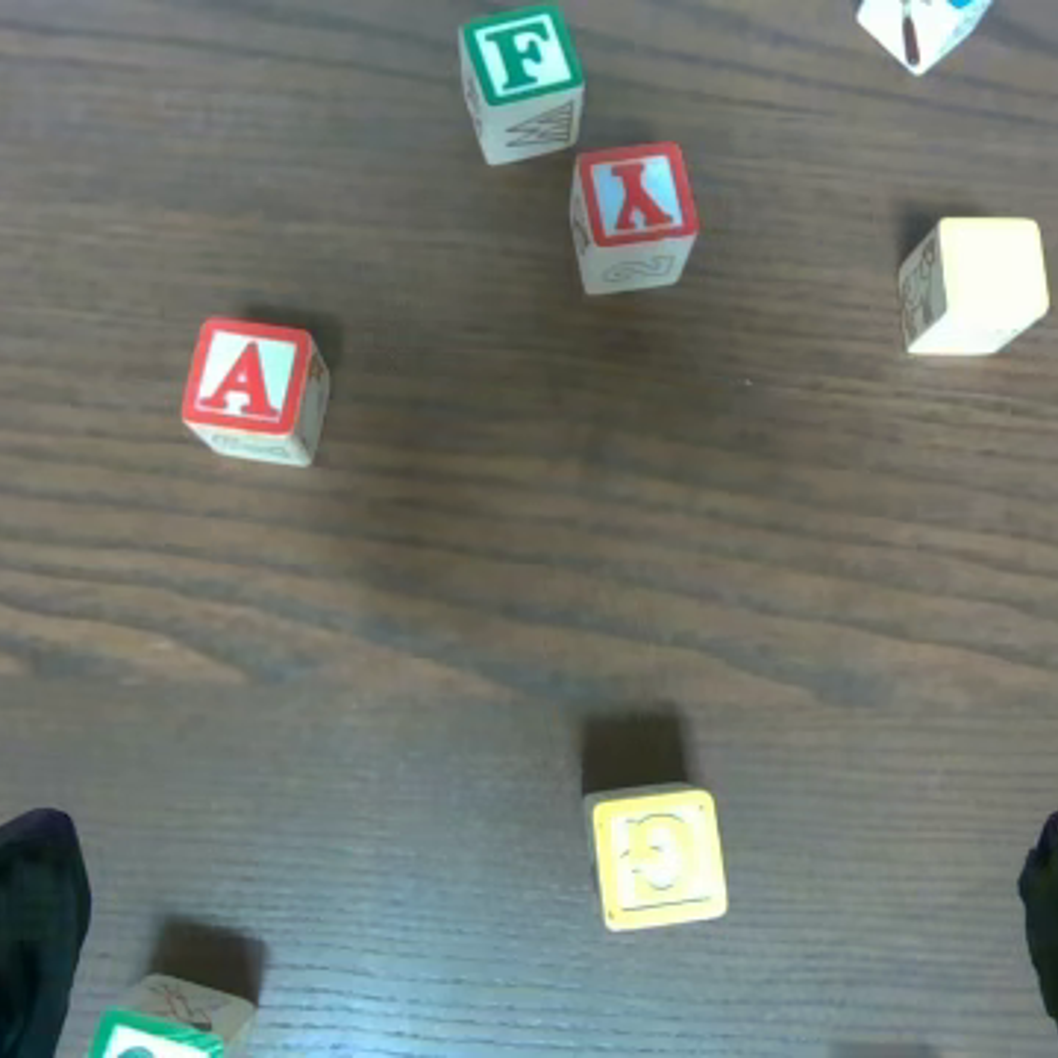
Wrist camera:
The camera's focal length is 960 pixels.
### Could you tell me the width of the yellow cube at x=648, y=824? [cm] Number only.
2.9

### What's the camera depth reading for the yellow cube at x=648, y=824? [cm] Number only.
23.3

